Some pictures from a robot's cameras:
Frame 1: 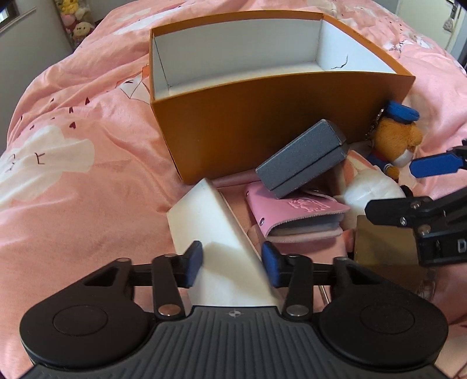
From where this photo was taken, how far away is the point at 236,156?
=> 8.6 in.
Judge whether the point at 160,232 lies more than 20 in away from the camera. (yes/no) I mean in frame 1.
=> No.
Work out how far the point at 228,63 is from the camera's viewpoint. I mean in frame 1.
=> 13.0 in.
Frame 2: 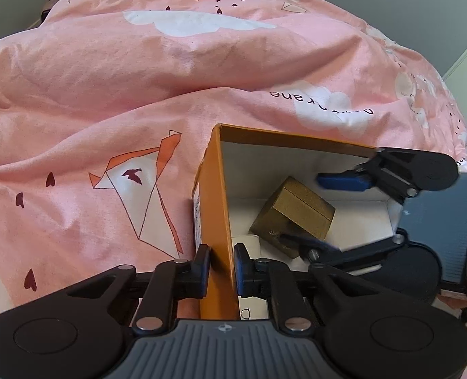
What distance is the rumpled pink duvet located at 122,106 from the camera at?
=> 9.8 in.
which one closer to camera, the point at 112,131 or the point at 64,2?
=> The point at 112,131.
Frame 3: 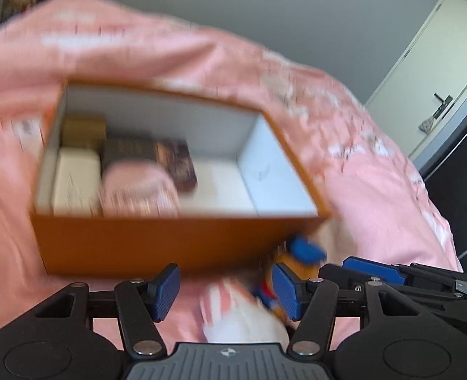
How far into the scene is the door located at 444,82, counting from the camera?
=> 65.0 in.
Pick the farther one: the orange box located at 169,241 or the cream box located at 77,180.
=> The cream box.
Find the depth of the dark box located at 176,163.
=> 15.3 in.
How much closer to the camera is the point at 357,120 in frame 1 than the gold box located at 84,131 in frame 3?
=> 3.4 in.
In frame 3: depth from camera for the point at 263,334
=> 8.8 in.
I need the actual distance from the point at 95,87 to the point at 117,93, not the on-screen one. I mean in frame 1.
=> 2.7 in.
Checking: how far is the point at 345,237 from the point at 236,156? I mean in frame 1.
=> 5.2 in.
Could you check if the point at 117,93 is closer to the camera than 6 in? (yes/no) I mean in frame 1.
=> No.
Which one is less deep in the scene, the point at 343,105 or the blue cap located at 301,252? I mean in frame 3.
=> The blue cap located at 301,252.
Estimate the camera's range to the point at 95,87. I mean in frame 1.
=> 11.5 in.
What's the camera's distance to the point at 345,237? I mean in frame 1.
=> 7.1 in.
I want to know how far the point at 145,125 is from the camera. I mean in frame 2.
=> 9.5 in.
